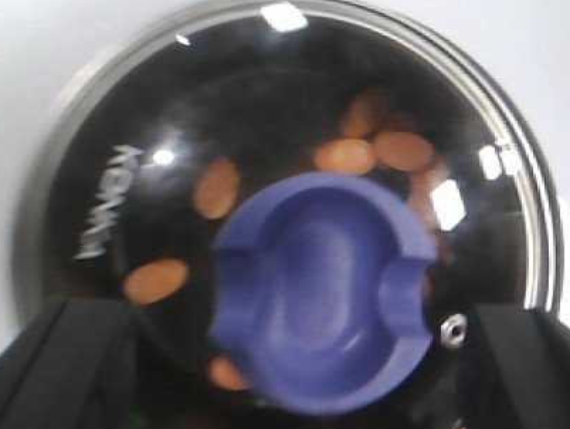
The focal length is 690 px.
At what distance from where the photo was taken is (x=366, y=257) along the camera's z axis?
17.5cm

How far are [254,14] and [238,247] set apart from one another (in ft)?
0.30

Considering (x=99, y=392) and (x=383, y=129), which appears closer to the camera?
(x=99, y=392)

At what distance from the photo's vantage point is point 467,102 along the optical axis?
223 millimetres

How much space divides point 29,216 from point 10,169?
9.7 centimetres

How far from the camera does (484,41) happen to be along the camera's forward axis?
12.28 inches

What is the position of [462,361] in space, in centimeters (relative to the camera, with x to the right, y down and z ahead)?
(2.9, 2.4, 11.2)

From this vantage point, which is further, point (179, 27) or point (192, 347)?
point (192, 347)

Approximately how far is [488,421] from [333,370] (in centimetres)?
8.1

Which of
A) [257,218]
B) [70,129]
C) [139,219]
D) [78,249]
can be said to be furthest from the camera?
[139,219]

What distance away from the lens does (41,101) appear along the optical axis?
299 mm

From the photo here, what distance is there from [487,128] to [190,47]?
0.10 metres

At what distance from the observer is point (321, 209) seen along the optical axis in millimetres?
173

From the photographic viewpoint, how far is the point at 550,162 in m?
0.32

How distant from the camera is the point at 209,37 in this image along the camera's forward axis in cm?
22.7

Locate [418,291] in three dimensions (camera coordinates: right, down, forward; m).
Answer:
(0.034, 0.020, 0.177)

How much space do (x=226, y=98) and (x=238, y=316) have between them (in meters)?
0.14

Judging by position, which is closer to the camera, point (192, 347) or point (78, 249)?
point (78, 249)

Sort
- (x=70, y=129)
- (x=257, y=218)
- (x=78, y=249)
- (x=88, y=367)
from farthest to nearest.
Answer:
(x=78, y=249)
(x=70, y=129)
(x=257, y=218)
(x=88, y=367)

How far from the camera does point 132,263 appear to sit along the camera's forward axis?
0.976 feet

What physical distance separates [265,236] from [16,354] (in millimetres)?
86

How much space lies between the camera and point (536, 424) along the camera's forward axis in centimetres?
8.6

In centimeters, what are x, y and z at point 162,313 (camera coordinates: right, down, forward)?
(-5.2, 4.2, 29.9)
